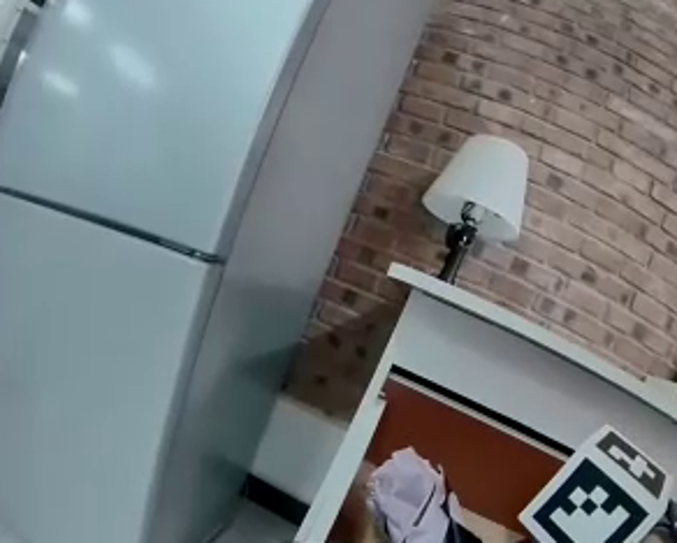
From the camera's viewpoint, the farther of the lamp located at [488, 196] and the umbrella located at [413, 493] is the lamp.
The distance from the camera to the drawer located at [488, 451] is 341 millimetres.
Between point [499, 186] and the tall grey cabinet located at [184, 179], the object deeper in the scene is point [499, 186].
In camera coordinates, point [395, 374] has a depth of 360 millimetres.
